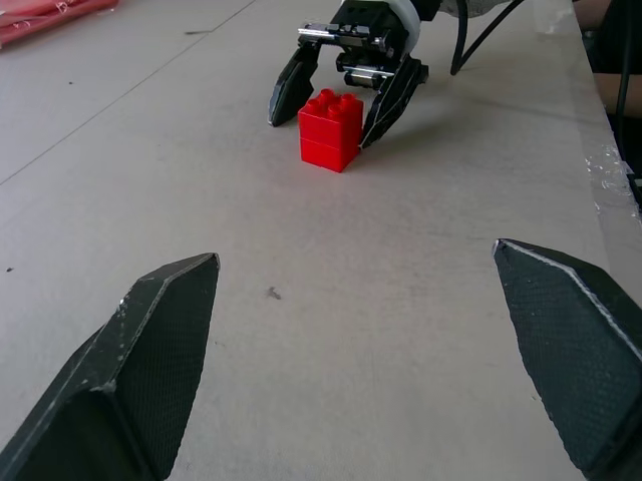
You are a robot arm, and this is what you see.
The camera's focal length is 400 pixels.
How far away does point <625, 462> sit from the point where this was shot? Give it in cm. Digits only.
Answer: 6.2
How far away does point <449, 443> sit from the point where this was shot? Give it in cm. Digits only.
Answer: 14.2
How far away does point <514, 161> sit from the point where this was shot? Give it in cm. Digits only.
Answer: 25.9
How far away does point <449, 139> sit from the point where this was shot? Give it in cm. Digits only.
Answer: 27.9
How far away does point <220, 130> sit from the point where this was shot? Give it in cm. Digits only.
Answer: 30.0
